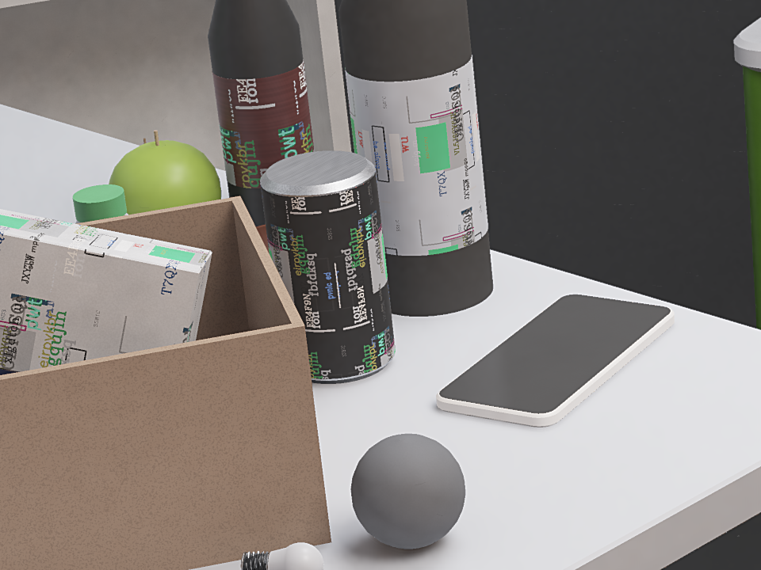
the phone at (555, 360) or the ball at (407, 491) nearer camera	The ball.
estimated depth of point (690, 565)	2.6m.
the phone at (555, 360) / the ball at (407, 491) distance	0.2m.
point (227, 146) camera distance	1.7m.
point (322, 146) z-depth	2.7m.
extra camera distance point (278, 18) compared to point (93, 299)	0.4m.
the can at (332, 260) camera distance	1.5m.
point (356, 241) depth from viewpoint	1.5m.
